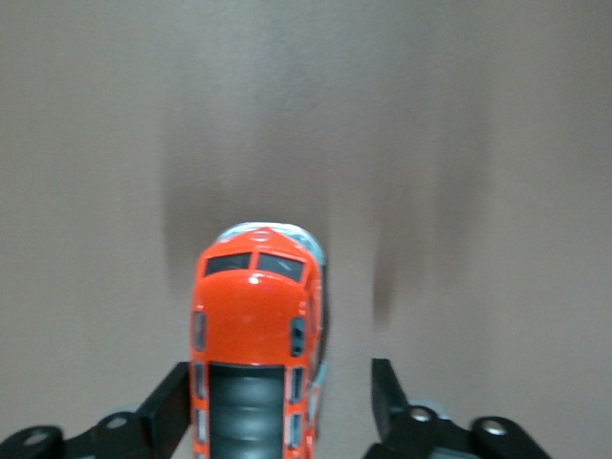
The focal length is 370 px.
Q1. For this image, is pixel (x=272, y=114) less than 32 centimeters away from the camera?
A1. yes

Q2. From the camera, how far is the bus at (x=253, y=335)? I need it in centimetres. A rough figure will do.
A2. 13 centimeters

Q3. I'd like the distance from the camera to pixel (x=451, y=170). I need it in centimetres. A rough figure will do.
A3. 17 centimeters

